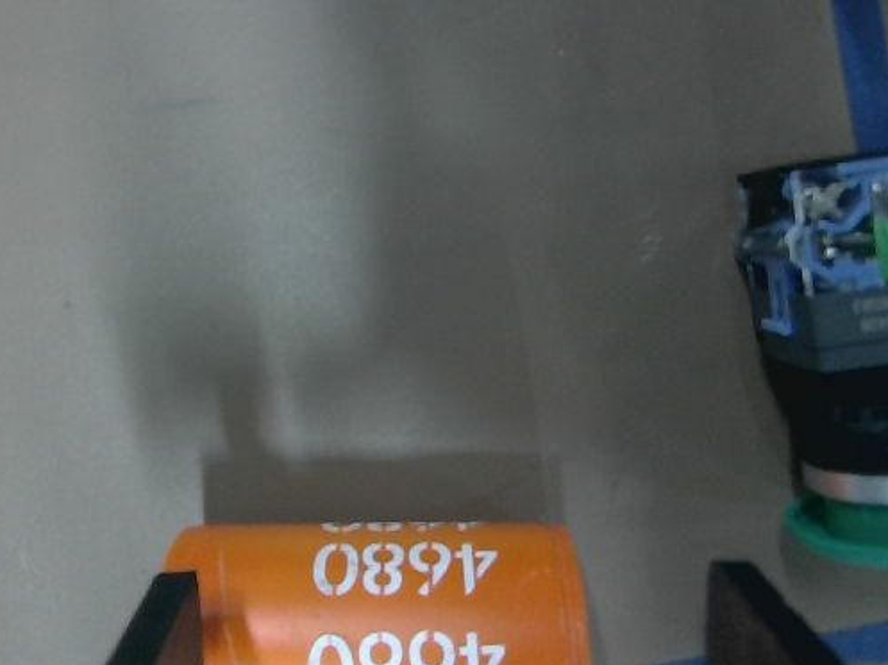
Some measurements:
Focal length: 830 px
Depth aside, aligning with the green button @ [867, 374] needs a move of 0.08 m to the right and 0.04 m up.
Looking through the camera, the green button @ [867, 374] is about 0.16 m away.
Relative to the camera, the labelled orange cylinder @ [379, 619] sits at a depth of 0.15 m.
